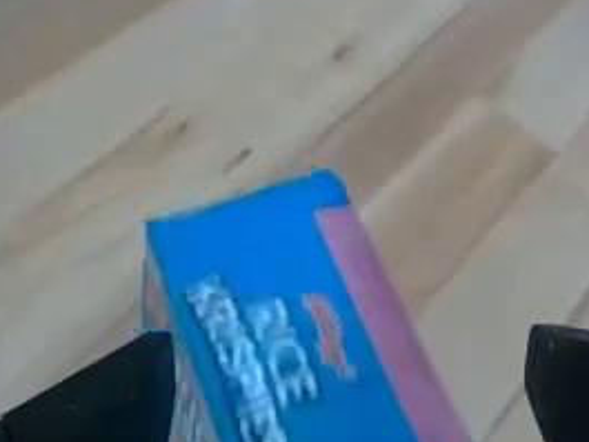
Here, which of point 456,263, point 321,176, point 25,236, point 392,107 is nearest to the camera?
point 321,176

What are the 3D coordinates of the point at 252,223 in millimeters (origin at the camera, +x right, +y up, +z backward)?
(-8, 0, -134)

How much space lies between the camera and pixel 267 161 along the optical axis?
297mm

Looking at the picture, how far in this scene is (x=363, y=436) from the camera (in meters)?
0.117

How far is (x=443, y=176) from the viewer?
309 mm

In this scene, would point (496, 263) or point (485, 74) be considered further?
point (485, 74)

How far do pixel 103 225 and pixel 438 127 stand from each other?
153 millimetres

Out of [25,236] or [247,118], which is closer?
[25,236]

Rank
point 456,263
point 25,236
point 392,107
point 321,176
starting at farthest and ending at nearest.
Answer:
point 392,107
point 456,263
point 25,236
point 321,176

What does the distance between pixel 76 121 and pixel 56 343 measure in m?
0.095

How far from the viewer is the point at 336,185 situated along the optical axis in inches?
5.65

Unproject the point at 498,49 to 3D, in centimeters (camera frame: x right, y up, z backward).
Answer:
(10.0, 8.4, -35.6)

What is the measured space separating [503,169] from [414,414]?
0.705 ft

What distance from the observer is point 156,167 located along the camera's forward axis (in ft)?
0.936

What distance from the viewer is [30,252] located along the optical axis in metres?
0.257

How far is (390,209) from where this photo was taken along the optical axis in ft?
0.969

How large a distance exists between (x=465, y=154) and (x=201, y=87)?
11.9 cm

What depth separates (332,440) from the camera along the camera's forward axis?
116 mm

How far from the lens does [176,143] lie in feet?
0.962

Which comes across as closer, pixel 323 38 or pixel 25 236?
pixel 25 236

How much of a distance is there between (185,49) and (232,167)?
6.5 centimetres

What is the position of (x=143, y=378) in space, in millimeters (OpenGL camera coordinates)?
(-19, -20, -91)

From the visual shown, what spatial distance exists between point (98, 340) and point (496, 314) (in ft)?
0.490
